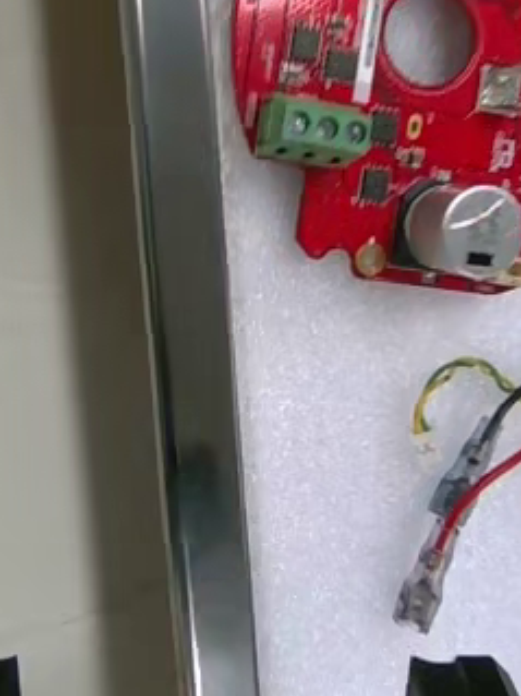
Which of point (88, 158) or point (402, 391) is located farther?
point (402, 391)

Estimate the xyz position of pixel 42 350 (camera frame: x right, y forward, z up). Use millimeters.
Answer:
(-37, 144, 0)

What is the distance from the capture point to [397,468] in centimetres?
18.4

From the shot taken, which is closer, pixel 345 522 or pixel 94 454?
pixel 94 454

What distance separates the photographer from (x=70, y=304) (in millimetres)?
145

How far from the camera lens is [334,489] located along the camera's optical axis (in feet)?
0.58

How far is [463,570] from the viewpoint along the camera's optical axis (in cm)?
19.6

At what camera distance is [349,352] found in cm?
17.3

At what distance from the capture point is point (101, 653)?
0.528 feet

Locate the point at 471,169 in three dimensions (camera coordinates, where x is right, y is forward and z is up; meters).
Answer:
(0.039, 0.160, 0.033)

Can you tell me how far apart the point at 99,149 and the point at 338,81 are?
0.04m

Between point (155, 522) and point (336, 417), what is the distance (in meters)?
0.04

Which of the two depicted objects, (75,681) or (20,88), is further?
(75,681)

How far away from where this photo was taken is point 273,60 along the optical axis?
14.0cm

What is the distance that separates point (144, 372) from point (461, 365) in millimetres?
69

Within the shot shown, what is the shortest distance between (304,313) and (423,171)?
0.114 feet

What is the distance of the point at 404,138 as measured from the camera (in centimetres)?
15.3

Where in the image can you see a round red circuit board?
(345, 46)

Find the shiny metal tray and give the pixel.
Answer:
(155, 223)
